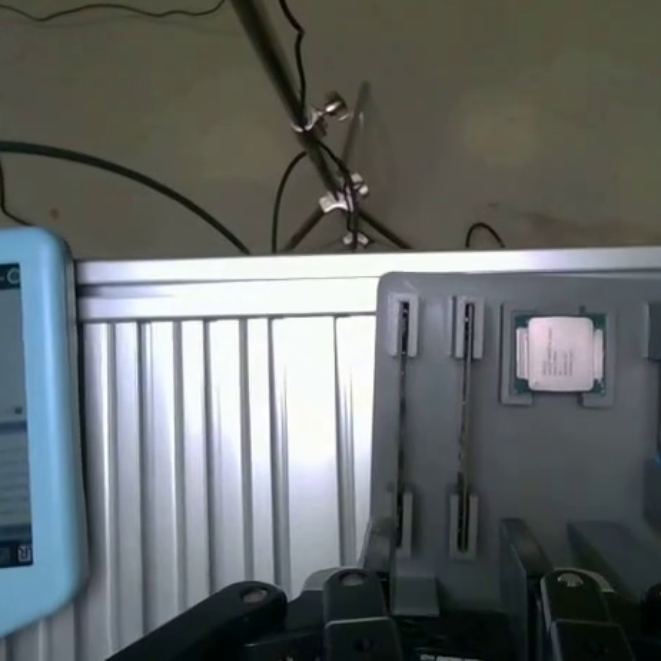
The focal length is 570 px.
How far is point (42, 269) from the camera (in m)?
0.304
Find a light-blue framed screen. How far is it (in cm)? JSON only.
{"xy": [3, 432], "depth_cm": 30.2}
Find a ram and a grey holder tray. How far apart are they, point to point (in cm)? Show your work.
Ram: pixel (465, 427), depth ≈ 32.1 cm
Grey holder tray: pixel (547, 447), depth ≈ 32.9 cm
Gap across the image ≈ 5.1 cm
Depth gap = 32.9 - 32.1 = 0.8 cm
Distance = √(gap across the image² + depth gap²) = √(5.1² + 0.8²) = 5.2 cm
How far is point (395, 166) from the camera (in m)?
1.199
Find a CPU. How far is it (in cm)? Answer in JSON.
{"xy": [562, 355], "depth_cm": 31.8}
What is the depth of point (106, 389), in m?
0.336
